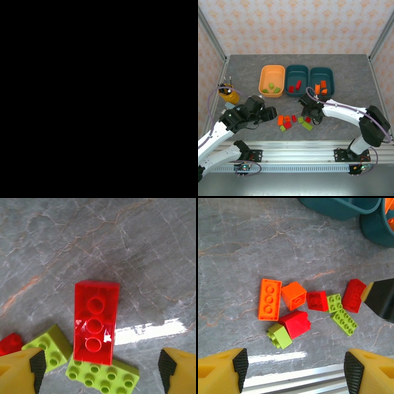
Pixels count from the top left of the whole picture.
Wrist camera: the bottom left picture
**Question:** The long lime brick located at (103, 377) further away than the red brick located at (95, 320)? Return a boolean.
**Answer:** True

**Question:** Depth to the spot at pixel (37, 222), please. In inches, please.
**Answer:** 5.2 inches

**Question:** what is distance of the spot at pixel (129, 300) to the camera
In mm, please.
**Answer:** 135 millimetres

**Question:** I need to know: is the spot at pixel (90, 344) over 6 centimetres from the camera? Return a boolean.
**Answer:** True

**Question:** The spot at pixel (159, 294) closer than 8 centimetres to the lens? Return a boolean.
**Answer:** False

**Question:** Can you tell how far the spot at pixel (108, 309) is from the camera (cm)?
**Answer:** 11.9 centimetres

